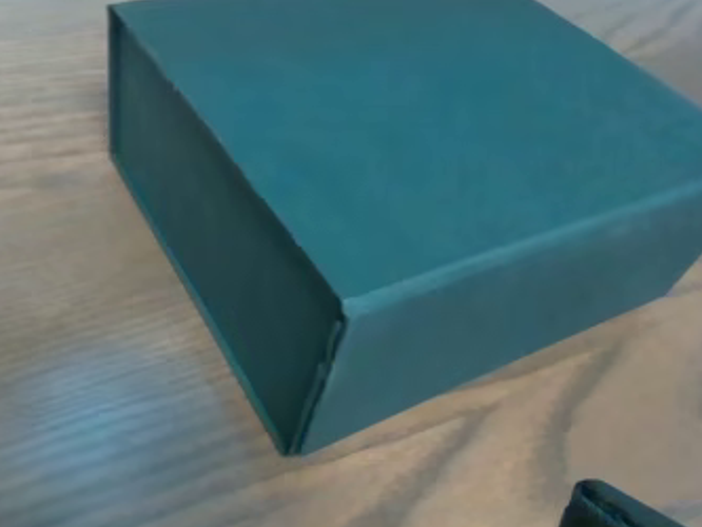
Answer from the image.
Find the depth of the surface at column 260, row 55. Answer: 10.2 in
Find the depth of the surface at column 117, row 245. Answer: 11.4 in
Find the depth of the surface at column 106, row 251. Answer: 11.3 in
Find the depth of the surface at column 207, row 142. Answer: 8.9 in
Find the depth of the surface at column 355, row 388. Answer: 8.8 in
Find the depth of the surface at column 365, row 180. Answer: 8.7 in
